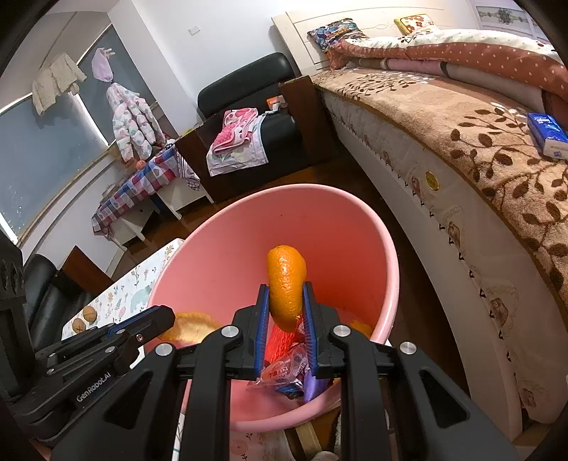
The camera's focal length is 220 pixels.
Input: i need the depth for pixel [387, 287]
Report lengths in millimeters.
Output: It's 107 millimeters away.
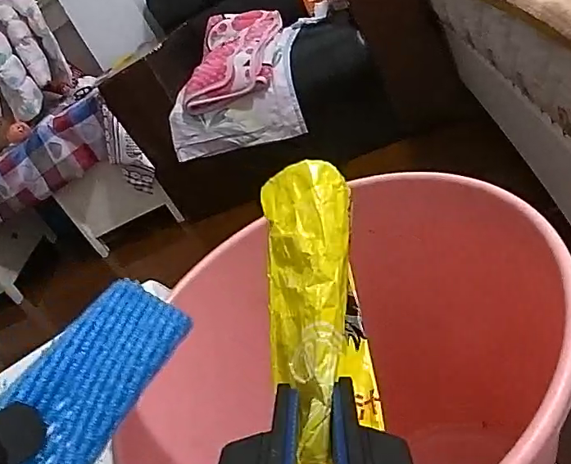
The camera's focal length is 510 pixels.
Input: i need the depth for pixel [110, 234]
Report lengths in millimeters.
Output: It's 1862 millimeters away.
